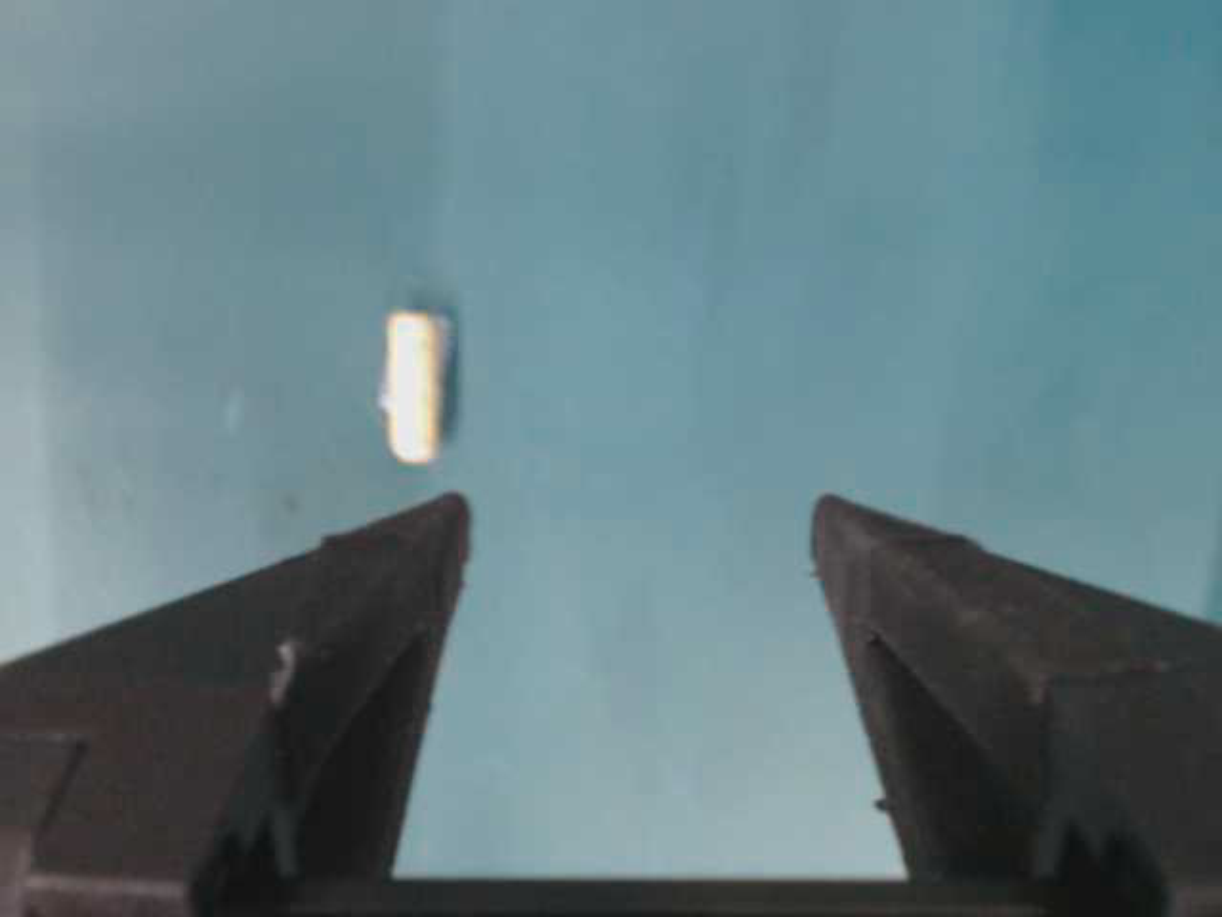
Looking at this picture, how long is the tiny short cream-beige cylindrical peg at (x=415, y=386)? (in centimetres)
2.7
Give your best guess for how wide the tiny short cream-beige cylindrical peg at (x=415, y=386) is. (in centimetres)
1.0
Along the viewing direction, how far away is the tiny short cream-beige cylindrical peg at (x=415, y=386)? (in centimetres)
22.0
